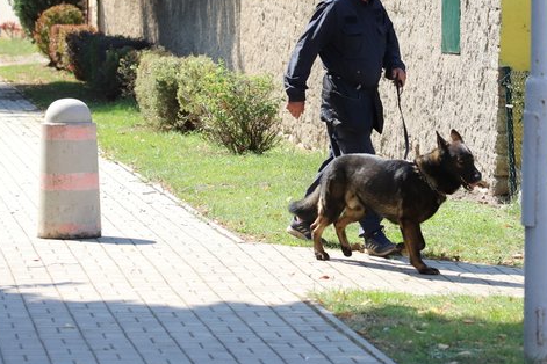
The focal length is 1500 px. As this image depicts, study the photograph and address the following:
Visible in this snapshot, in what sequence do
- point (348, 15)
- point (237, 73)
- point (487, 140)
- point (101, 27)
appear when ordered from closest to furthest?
point (348, 15) < point (487, 140) < point (237, 73) < point (101, 27)

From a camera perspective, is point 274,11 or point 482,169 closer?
point 482,169

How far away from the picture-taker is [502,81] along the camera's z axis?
1224 cm

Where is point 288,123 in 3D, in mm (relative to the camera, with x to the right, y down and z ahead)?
(180, -699, 17949)

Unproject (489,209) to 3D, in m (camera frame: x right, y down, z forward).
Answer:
(1.78, 0.23, 12.36)

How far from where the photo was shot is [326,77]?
10.4 metres

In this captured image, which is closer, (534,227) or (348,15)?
(534,227)

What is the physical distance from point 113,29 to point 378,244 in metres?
23.6

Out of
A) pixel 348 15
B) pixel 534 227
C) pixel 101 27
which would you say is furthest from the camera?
pixel 101 27

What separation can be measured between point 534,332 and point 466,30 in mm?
6573

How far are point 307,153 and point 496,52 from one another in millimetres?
4448

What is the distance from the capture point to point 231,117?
16170 mm

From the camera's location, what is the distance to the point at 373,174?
952 centimetres

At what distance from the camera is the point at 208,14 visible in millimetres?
22443

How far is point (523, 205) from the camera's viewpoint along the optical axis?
6.68 meters

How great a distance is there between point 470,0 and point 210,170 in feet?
10.9

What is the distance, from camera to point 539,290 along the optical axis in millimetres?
6691

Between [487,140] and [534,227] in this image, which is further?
[487,140]

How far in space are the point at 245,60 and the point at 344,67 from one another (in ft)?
32.4

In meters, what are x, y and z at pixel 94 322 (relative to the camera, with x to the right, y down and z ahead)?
(-0.93, 0.74, 8.00)

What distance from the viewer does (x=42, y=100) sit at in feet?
81.8

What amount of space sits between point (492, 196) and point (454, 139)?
3.39m

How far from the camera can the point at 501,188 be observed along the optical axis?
40.8 ft
